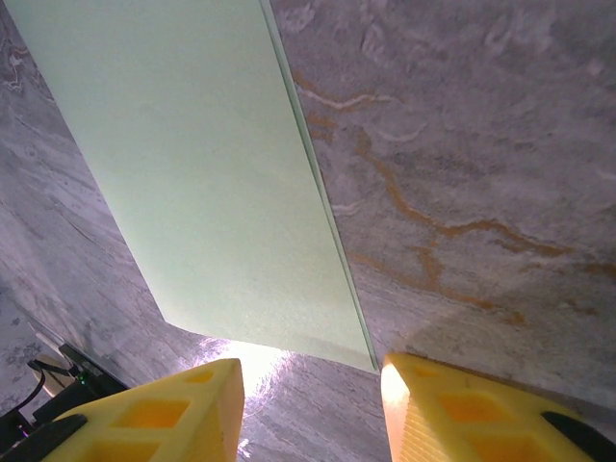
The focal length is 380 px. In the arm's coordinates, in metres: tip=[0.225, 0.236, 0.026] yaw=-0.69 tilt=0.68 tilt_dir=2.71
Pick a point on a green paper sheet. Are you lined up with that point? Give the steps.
Green paper sheet: pixel (169, 90)
Spot straight below the gripper: (343, 338)
Offset right in the picture: about -0.052 m
Offset up in the picture: about 0.058 m
Picture right, in the arm's axes = (cos(yaw), sin(yaw)) = (cos(-0.69), sin(-0.69)) = (0.771, -0.637)
Picture up, in the arm's axes = (-sin(yaw), cos(yaw)) = (0.637, 0.771)
Move = offset right * picture right + offset up * picture up = -0.052 * (0.771, -0.637) + 0.058 * (0.637, 0.771) = (-0.003, 0.078) m
New position = tip + move = (0.225, 0.236) + (-0.003, 0.078) = (0.222, 0.314) m
Length of the move = sqrt((-0.003)^2 + 0.078^2) = 0.078 m
Lined up (within 0.02 m)? 0.078 >= 0.02, so no
